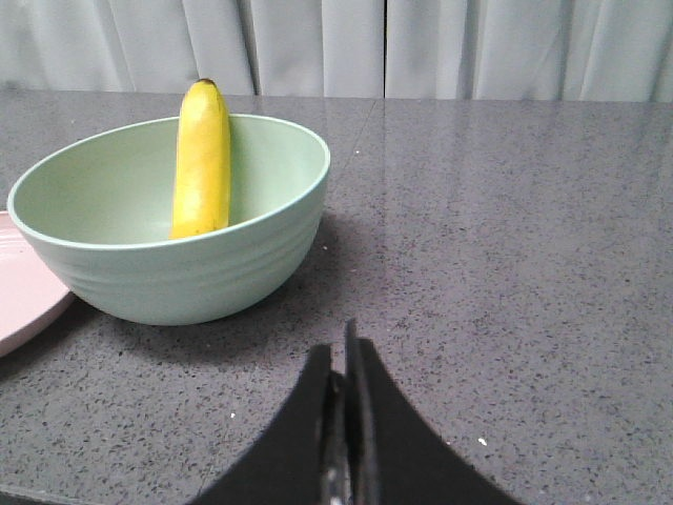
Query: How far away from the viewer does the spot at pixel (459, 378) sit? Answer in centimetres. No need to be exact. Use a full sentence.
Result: The distance from the camera to the spot at pixel (459, 378) comes out to 30 centimetres.
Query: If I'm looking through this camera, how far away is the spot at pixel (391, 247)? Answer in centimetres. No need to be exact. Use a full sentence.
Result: The spot at pixel (391, 247) has a depth from the camera of 42 centimetres.
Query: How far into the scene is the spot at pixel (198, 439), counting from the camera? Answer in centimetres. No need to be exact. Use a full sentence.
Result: The image puts the spot at pixel (198, 439) at a depth of 27 centimetres.
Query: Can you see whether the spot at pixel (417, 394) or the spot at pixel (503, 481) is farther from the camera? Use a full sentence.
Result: Comparing the spot at pixel (417, 394) with the spot at pixel (503, 481), the object at greater depth is the spot at pixel (417, 394).
